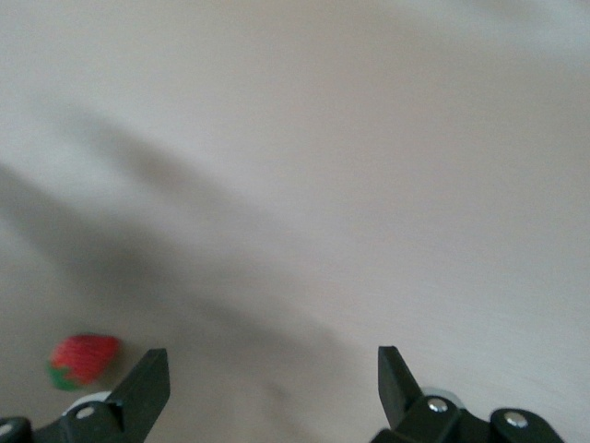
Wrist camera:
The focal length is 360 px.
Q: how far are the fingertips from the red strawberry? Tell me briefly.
From the fingertips, the distance to the red strawberry comes to 138 mm.
